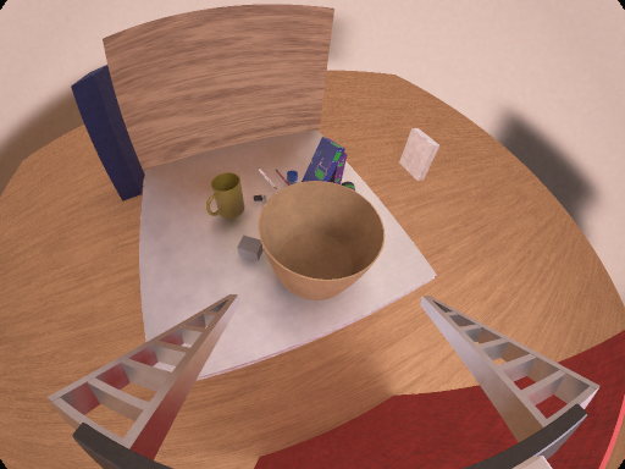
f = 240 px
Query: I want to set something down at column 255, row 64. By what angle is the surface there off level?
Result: 90°.
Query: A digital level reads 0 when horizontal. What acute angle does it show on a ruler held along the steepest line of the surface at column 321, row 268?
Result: 0°.
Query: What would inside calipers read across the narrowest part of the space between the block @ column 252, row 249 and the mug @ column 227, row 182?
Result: 3.6 in.
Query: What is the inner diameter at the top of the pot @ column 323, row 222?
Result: 9.1 in.
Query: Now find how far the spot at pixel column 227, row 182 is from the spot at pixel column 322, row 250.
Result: 12.4 in.
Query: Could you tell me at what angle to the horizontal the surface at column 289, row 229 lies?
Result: 77°.
